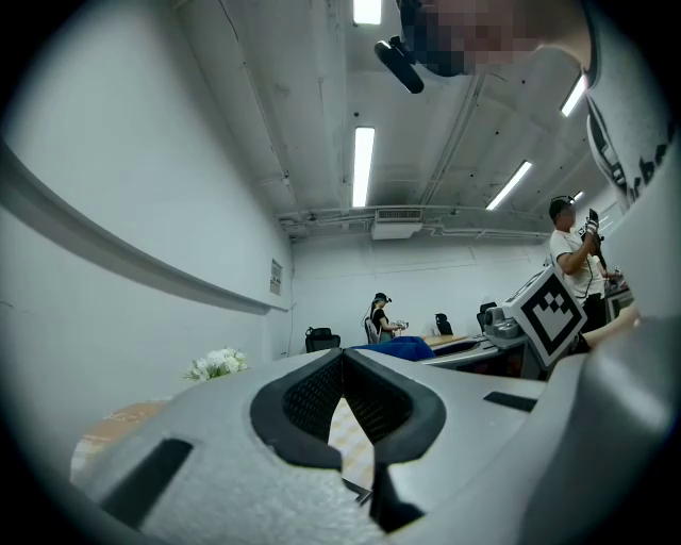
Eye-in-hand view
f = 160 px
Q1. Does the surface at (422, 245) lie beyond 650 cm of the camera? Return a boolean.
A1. false

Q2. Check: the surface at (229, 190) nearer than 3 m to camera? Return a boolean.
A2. true

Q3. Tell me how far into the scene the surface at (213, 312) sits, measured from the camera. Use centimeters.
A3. 126.5 cm

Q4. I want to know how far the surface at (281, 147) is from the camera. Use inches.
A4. 63.1 in

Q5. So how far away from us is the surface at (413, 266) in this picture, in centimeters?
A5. 312.5 cm

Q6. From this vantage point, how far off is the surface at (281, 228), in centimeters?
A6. 279.1 cm

